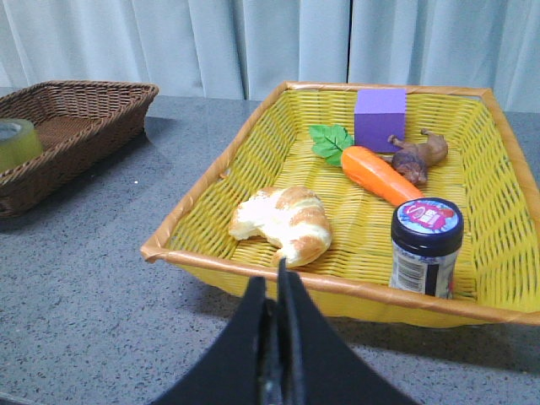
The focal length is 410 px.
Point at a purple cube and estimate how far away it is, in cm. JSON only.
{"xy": [380, 109], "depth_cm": 50.6}
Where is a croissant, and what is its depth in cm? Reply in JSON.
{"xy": [285, 215], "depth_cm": 37.1}
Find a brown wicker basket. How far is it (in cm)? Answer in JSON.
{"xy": [83, 120], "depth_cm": 71.2}
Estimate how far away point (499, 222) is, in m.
0.36
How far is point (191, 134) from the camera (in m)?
0.67
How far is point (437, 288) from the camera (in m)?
0.30
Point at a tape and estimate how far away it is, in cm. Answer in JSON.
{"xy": [21, 145], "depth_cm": 51.8}
